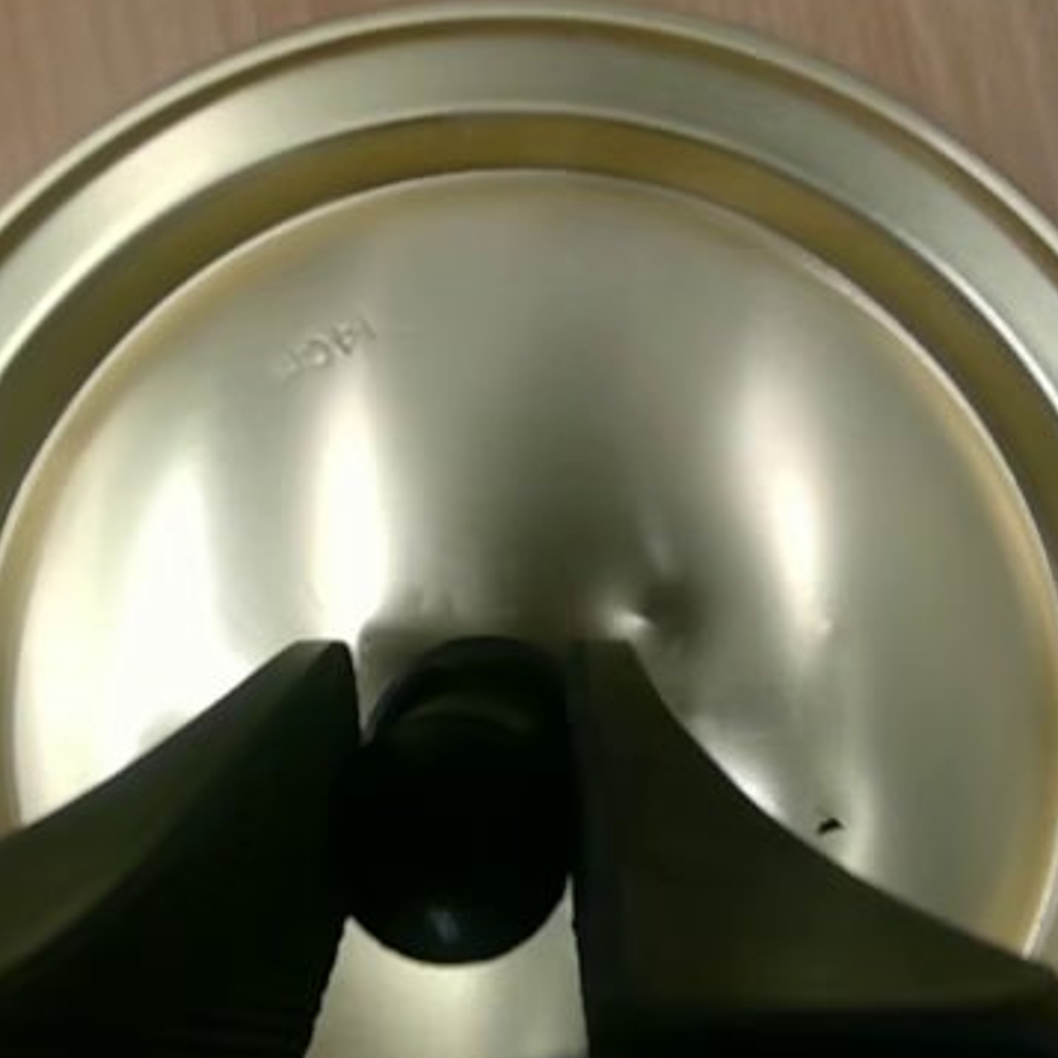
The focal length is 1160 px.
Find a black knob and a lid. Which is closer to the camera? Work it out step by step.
Black knob: at (463, 854), depth ≈ 11.3 cm
Lid: at (567, 419), depth ≈ 14.4 cm
Compare the depths: 11.3 < 14.4
Closer: black knob
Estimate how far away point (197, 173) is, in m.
0.143
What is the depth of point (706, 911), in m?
0.064
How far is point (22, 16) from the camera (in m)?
0.236
